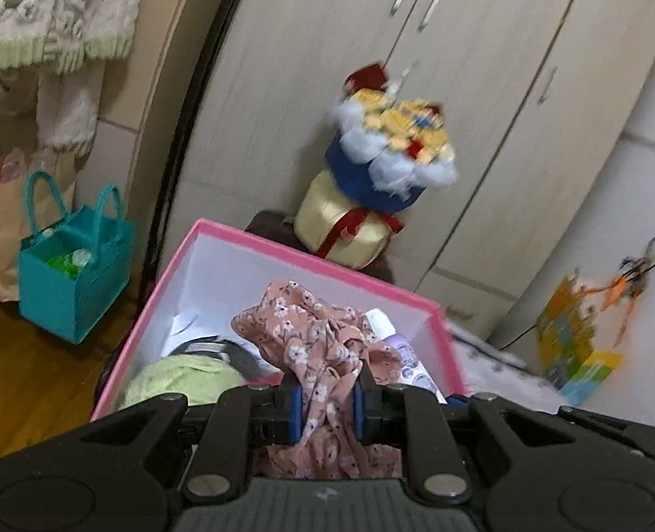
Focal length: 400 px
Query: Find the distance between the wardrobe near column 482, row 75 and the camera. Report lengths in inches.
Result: Depth: 32.6 in.
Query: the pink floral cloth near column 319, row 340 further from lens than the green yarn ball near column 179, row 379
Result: nope
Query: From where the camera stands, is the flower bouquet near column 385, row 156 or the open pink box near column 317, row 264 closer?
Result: It's the open pink box.
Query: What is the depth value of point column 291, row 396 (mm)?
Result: 104 mm, roughly.
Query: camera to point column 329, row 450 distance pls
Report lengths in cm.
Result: It's about 11.4 cm away.
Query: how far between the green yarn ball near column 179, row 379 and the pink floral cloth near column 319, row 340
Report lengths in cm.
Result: It's about 8.0 cm.
